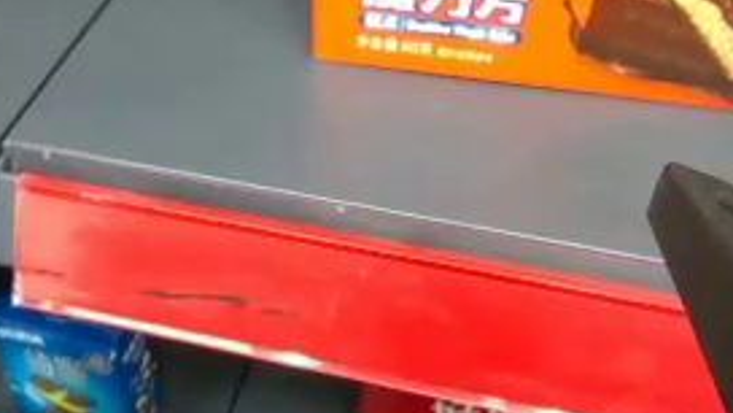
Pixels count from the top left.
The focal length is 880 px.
viewer distance to the surface at [505, 336] - 0.241 m.
estimated depth of the surface at [456, 41] - 0.287 m.
distance from camera to the surface at [200, 233] - 0.242 m.
est. distance the surface at [432, 182] to the surface at [410, 112] - 0.035 m.
lens-to-surface at [397, 365] distance - 0.248 m.
measured depth of the surface at [432, 182] - 0.254 m.
the surface at [416, 130] observed depth - 0.273 m.
